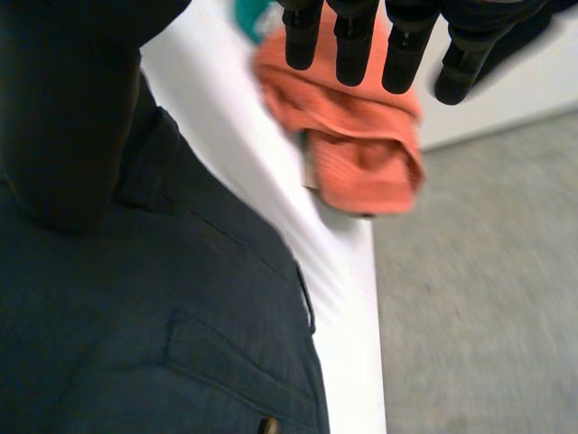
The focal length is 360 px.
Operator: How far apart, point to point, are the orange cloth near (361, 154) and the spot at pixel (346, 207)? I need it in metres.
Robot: About 0.072 m.
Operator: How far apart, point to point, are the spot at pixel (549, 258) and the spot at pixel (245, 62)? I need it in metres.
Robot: About 0.597 m.
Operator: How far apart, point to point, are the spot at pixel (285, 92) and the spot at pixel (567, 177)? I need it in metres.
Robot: About 0.598 m.
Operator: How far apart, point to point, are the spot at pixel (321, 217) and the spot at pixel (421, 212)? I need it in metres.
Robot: About 0.376 m.
